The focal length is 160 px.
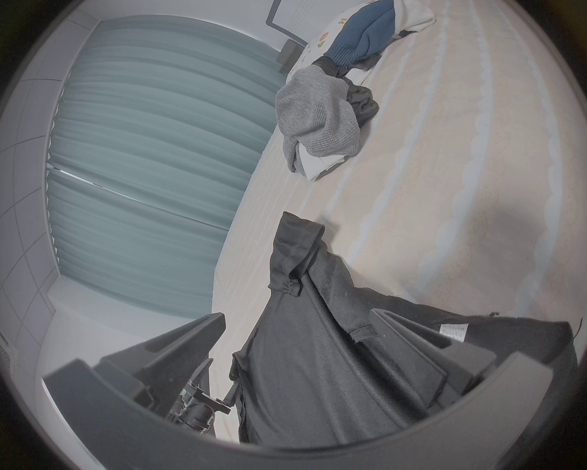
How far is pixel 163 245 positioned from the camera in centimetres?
133.6

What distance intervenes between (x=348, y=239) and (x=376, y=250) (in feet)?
0.13

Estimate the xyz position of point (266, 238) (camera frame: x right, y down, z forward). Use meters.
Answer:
(-0.069, 0.009, 0.415)

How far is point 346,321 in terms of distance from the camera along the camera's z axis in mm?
136

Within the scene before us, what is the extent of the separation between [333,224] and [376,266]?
0.09 metres

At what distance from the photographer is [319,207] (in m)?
0.25

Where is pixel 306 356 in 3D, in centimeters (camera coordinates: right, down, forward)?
(1.7, 15.1, 16.7)

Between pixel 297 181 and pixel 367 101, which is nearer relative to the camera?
pixel 367 101

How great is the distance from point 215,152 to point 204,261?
43.44 inches

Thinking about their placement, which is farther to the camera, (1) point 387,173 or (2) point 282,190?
(2) point 282,190

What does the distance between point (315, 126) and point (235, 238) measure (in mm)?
734

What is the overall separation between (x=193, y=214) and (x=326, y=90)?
1.50 meters

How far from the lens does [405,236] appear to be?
0.408 feet

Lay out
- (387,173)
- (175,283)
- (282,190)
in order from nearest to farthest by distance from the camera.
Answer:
1. (387,173)
2. (282,190)
3. (175,283)

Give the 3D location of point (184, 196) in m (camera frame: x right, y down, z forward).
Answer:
(-0.962, -0.344, 1.214)

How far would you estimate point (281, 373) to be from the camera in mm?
192

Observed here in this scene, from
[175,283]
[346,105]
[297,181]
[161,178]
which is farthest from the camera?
[175,283]

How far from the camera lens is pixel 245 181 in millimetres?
1337

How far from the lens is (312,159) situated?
0.25 m

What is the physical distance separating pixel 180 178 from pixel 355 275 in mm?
1512

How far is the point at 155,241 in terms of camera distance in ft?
4.23

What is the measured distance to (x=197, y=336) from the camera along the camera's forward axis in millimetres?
60

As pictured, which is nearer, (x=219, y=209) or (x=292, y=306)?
(x=292, y=306)
